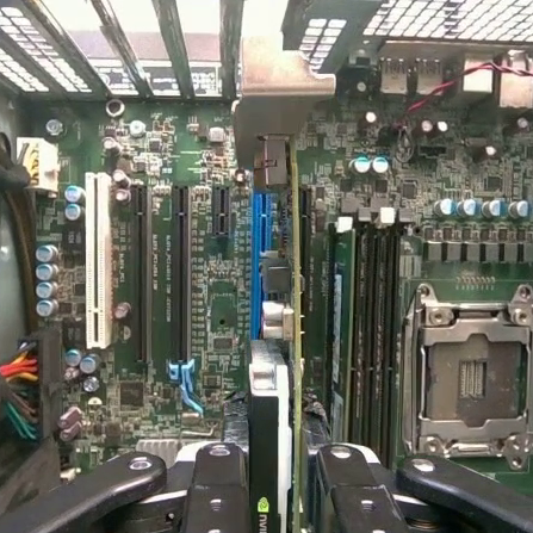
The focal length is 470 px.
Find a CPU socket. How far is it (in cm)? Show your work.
Pixel: (470, 353)
Edges: (468, 455), (473, 303)
Size in pixels = √((473 - 468)² + (455 - 303)²) = 152 px
True size ≈ 8.3 cm
Distance = focal length · true size / size in pixels = 470 · 8.3 / 152 = 25.7 cm
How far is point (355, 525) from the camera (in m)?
0.078
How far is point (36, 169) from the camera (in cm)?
21.2
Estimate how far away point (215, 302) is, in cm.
24.5
